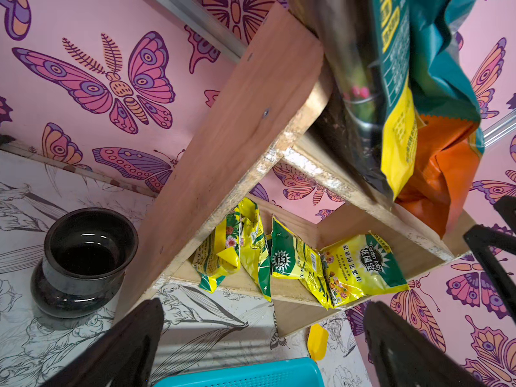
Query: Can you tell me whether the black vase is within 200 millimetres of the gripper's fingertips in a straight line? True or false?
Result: False
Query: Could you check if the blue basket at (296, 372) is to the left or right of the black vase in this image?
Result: Right
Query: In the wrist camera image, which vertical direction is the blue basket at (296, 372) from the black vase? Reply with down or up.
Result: Down
